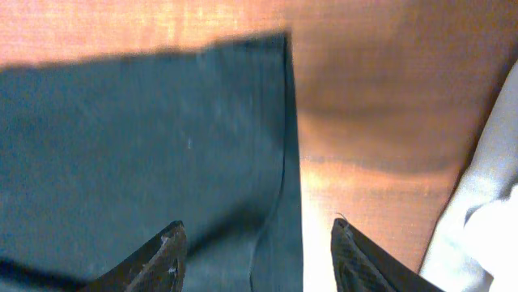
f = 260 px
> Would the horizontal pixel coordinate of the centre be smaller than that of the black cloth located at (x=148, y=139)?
no
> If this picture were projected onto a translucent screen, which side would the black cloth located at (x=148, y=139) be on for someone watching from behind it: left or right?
right
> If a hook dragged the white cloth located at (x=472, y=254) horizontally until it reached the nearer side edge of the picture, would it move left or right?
right
